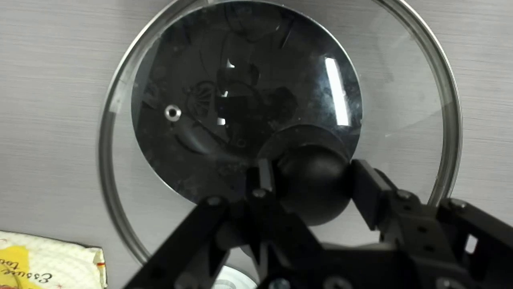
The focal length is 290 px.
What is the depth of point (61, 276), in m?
0.564
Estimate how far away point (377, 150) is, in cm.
43.3
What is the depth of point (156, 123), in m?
0.198
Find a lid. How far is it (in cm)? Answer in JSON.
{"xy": [250, 76], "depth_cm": 19.7}
